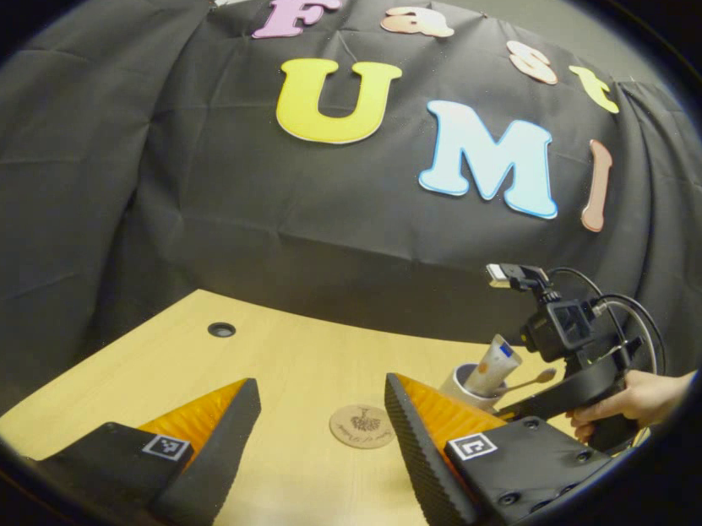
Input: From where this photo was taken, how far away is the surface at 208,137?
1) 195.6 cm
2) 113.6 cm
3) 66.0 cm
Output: 3
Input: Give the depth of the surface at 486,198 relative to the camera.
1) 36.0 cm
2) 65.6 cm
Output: 2
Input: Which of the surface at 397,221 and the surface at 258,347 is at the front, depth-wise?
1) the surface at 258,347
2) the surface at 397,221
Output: 1
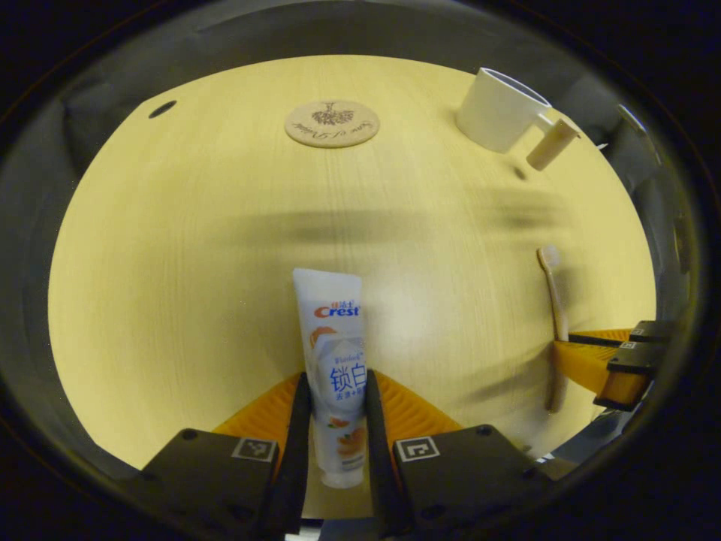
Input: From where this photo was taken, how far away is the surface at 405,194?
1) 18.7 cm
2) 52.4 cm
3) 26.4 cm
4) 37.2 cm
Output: 1
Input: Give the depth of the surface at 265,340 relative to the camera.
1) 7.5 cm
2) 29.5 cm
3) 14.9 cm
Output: 3
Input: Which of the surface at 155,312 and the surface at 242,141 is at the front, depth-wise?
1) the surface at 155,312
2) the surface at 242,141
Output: 1
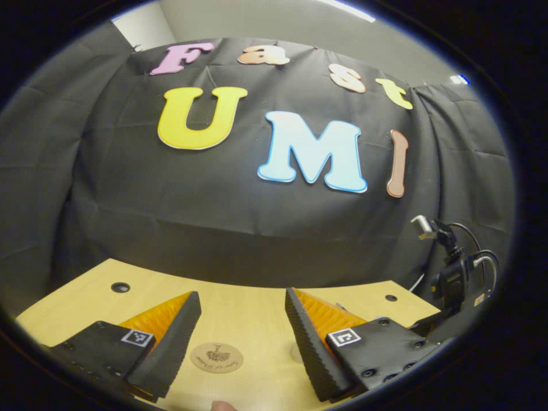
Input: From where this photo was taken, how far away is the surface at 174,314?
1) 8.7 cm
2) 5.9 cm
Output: 1
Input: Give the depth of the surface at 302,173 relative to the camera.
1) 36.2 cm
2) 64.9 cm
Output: 2
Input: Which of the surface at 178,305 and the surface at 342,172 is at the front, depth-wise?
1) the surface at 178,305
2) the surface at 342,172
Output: 1
